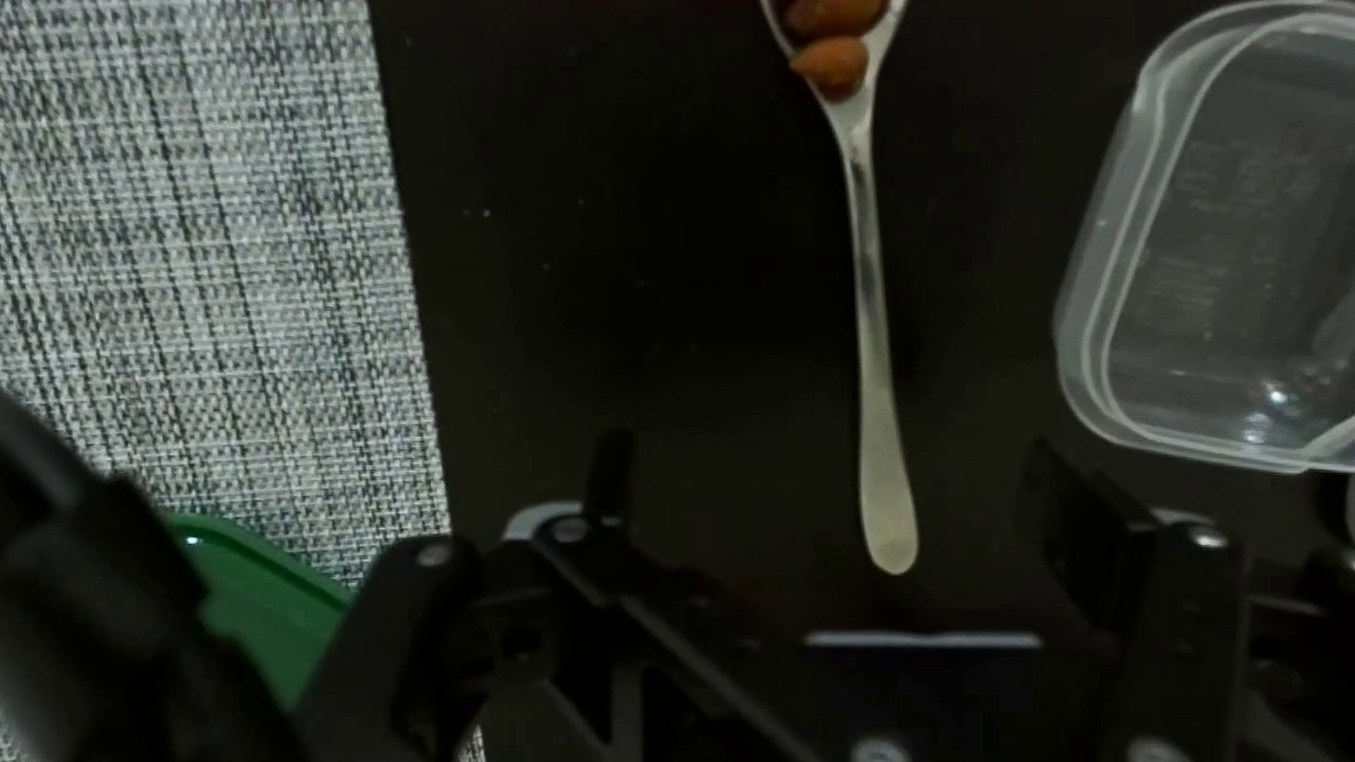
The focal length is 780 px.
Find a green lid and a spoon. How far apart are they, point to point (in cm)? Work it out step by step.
Green lid: at (266, 603), depth ≈ 19.1 cm
Spoon: at (873, 318), depth ≈ 18.6 cm
Gap across the image ≈ 16.4 cm
Depth gap = 19.1 - 18.6 = 0.5 cm
Distance = √(gap across the image² + depth gap²) = √(16.4² + 0.5²) = 16.4 cm
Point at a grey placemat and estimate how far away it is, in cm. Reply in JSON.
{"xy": [211, 266], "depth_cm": 17.1}
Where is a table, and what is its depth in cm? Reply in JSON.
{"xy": [635, 266], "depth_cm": 17.8}
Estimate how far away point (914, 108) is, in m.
0.172
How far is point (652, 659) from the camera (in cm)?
9.2
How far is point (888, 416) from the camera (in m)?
0.193
